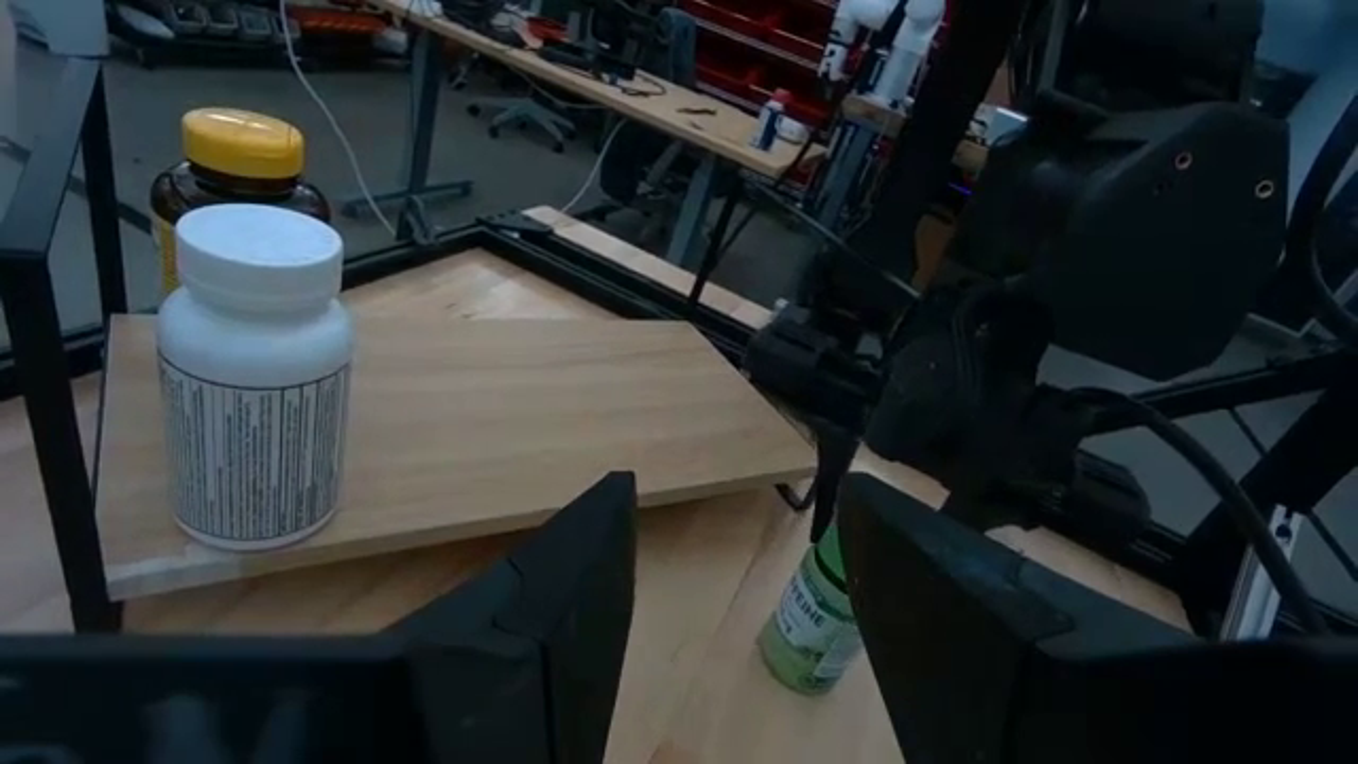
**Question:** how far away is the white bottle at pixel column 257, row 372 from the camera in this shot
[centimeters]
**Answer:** 23.8 cm.

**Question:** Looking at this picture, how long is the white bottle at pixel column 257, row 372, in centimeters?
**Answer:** 13.7 cm.

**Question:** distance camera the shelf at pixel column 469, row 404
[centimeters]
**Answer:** 41.1 cm.

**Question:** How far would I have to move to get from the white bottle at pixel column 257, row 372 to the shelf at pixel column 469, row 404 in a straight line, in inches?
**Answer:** 6.9 in.

